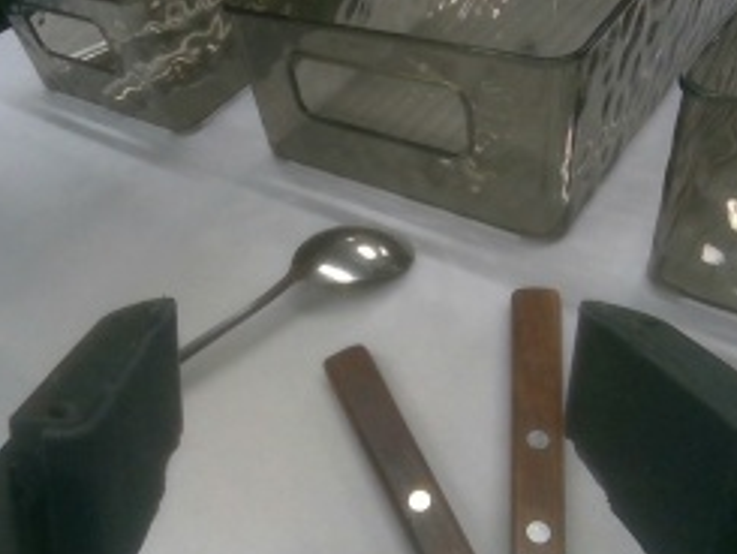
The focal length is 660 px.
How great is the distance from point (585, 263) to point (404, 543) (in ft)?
0.405

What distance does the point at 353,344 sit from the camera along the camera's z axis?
0.221 m

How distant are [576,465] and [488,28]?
26.9 cm

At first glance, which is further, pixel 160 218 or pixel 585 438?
pixel 160 218

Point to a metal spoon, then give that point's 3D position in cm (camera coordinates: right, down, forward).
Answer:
(344,260), at (-1.0, -0.6, 25.3)

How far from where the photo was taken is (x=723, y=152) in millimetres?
187

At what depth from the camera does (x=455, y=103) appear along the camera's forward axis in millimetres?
258

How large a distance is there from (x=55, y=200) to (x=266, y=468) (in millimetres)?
206

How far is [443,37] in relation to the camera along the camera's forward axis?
0.379 meters

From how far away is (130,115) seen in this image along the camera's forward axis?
374 millimetres

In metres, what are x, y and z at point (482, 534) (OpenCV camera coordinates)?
(0.031, 0.071, 0.181)

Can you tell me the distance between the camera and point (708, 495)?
0.073m

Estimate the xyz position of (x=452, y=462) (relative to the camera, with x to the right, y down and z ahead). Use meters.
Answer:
(0.025, 0.056, 0.197)

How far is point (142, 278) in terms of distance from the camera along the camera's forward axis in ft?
0.905

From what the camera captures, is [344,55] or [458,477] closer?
[458,477]

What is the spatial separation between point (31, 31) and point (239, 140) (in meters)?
0.155

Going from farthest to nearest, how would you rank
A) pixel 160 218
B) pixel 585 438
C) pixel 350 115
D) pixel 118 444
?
pixel 160 218 → pixel 350 115 → pixel 585 438 → pixel 118 444

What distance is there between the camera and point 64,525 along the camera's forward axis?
63mm
